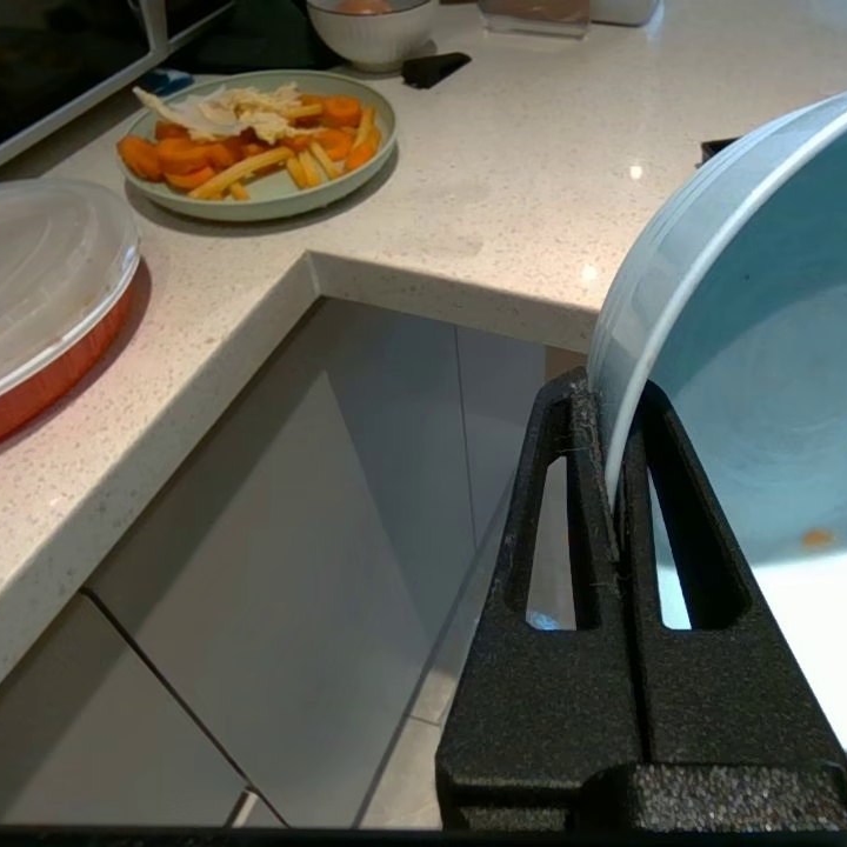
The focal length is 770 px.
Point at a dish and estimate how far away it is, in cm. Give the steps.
Location: (274, 198)
Edge pixels: (122, 167), (394, 125)
Size in pixels = √((394 - 122)² + (167 - 125)²) = 275 px
True size ≈ 18.8 cm
Distance = focal length · true size / size in pixels = 770 · 18.8 / 275 = 52.6 cm
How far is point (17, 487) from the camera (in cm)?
36.5
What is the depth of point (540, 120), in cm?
62.0
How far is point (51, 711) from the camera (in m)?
0.41
